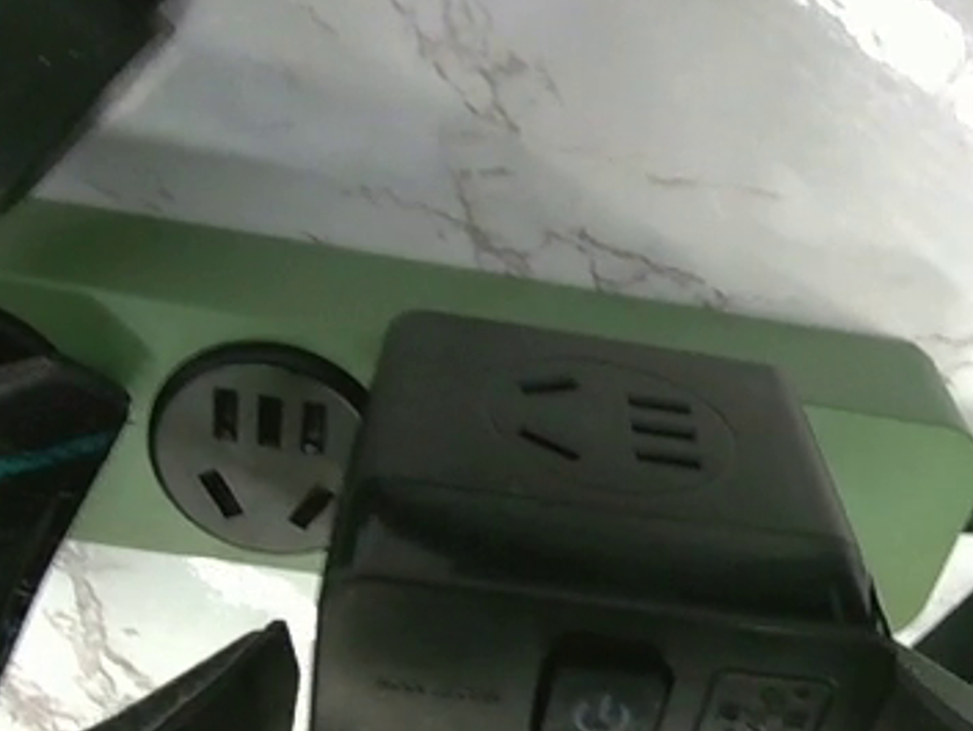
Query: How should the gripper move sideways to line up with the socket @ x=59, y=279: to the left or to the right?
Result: left
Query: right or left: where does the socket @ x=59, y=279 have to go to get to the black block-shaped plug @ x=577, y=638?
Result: right
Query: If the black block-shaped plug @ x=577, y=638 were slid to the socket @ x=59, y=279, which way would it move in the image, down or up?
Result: up
